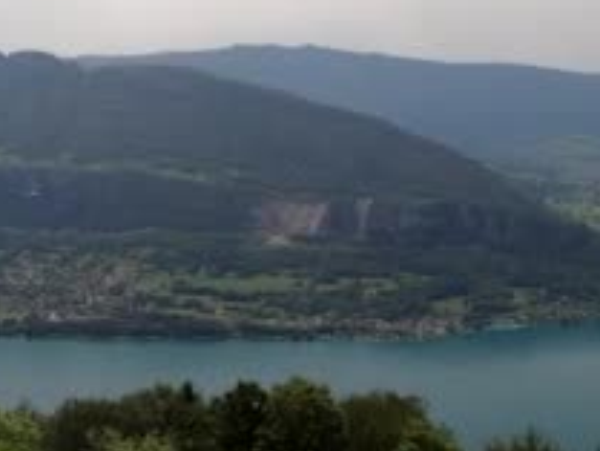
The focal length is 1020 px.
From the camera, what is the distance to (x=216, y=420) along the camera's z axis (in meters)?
46.3

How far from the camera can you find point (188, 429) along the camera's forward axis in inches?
1836

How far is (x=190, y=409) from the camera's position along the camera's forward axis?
47.7m

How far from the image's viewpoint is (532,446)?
48567 millimetres

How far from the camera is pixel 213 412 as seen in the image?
1842 inches

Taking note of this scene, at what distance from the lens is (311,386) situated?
1810 inches

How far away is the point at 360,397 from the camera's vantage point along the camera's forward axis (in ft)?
168
